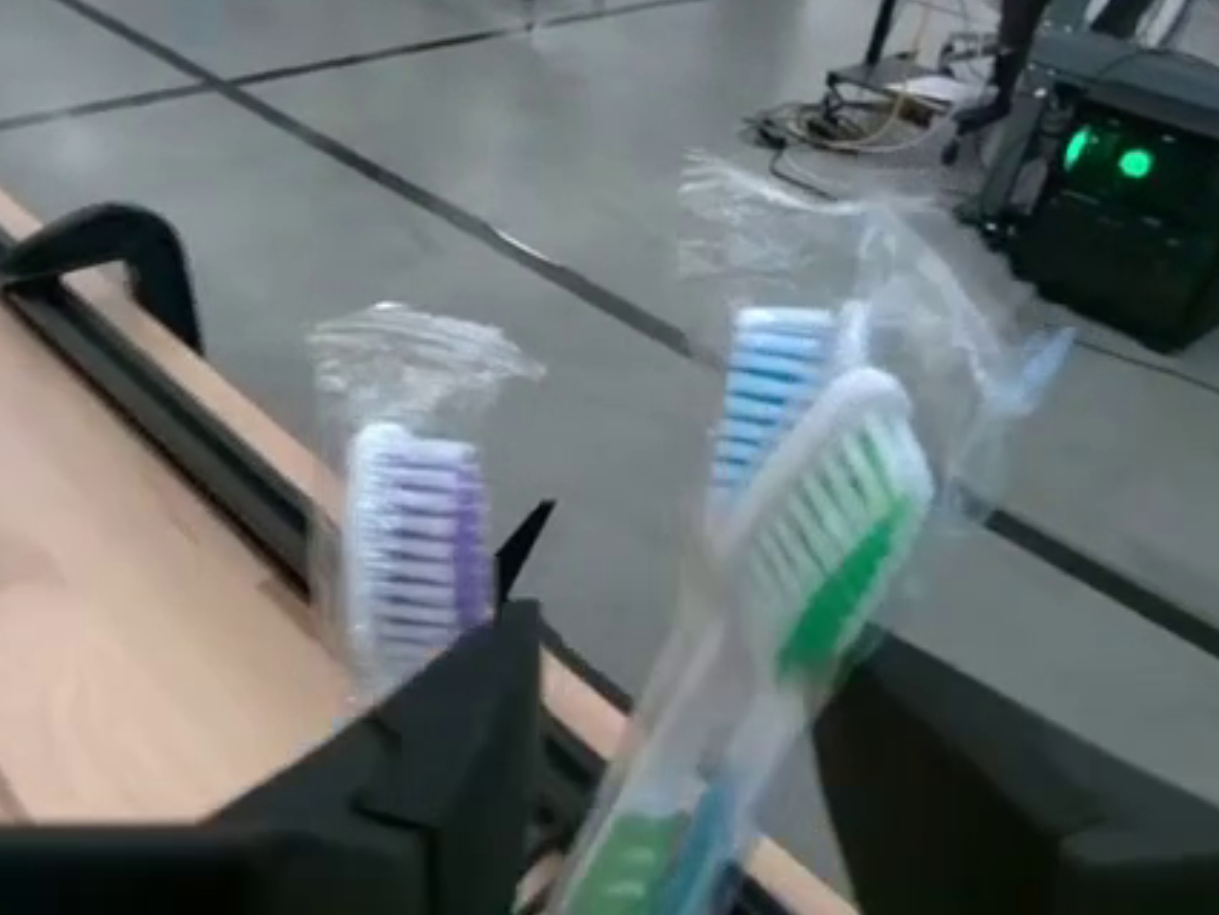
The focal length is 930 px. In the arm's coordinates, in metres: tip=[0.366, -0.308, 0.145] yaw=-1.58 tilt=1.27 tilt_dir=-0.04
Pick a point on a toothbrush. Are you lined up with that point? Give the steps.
Toothbrush: at (417, 523)
Going straight down, the gripper lands at: (675, 636)
Error right in the image ≈ -0.031 m
Error up in the image ≈ 0.007 m
Image right, in the arm's axes = (cos(yaw), sin(yaw)) = (cos(-1.58), sin(-1.58)) = (-0.009, -1.000)
Image up, in the arm's axes = (-sin(yaw), cos(yaw)) = (1.000, -0.009)
Move = error right × image right + error up × image up = -0.031 × (-0.009, -1.000) + 0.007 × (1.000, -0.009) = (0.007, 0.031) m
Target = tip + move = (0.366, -0.308) + (0.007, 0.031) = (0.373, -0.277) m
Length of the move = √(0.007² + 0.031²) = 0.032 m
Lined up (within 0.02 m)? 0.032 ≥ 0.02, so no
